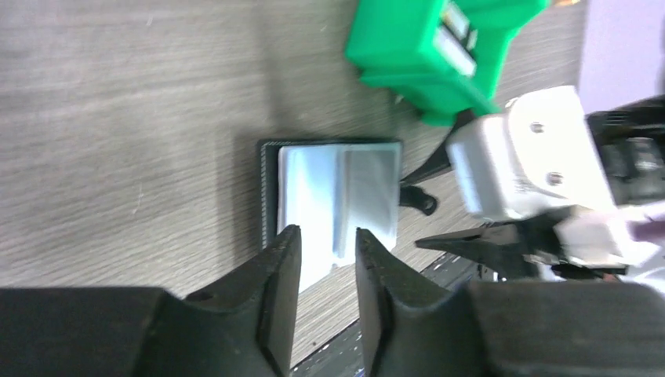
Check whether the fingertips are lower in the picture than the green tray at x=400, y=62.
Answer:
Yes
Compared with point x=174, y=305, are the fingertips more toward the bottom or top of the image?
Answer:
Top
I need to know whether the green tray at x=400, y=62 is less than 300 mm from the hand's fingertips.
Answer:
Yes
